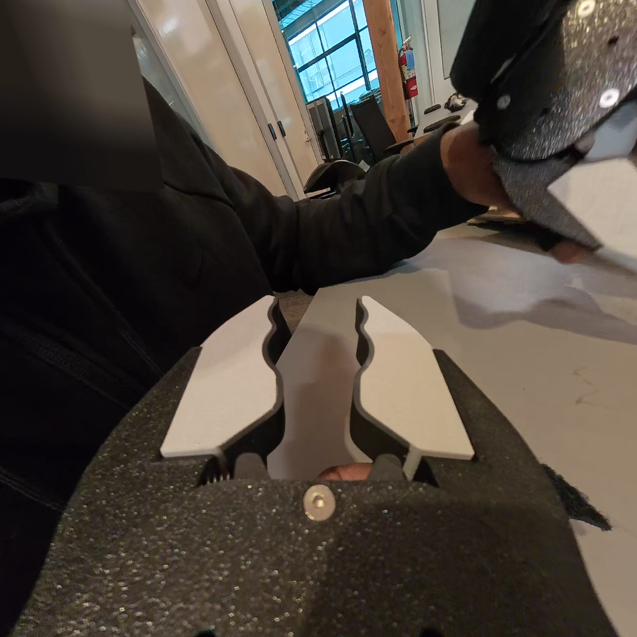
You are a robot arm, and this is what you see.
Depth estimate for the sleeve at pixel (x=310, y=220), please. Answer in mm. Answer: About 341 millimeters.
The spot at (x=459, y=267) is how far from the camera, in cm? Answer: I'd estimate 28.0 centimeters.
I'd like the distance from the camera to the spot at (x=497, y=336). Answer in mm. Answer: About 198 millimeters from the camera.
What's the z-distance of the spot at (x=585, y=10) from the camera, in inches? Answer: It's 4.7 inches away.
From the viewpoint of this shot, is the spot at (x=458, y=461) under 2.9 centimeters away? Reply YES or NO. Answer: NO
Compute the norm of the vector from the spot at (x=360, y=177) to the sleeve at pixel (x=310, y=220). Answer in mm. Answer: Best guess: 251 millimeters.
